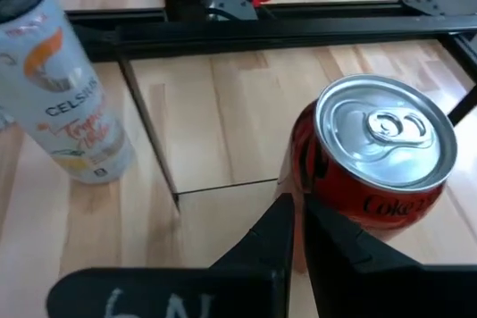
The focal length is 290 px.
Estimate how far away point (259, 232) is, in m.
0.073
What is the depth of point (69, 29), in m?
0.166
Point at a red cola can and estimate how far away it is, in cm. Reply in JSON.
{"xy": [371, 154], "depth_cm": 10.8}
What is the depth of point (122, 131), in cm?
24.8
